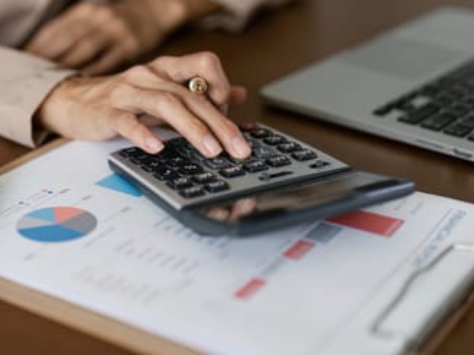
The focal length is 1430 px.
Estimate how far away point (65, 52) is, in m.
1.267
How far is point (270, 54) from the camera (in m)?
1.296
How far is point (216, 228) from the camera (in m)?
0.844
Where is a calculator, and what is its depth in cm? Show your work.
Location: (250, 182)
Opposite edges: (111, 168), (412, 188)
Size in the image = √((412 − 111)² + (188 − 168)²) = 302 px
Actual size ≈ 19.0 cm
Distance from the camera = focal length × actual size / size in the image = 1430 × 19.0 / 302 = 90.0 cm
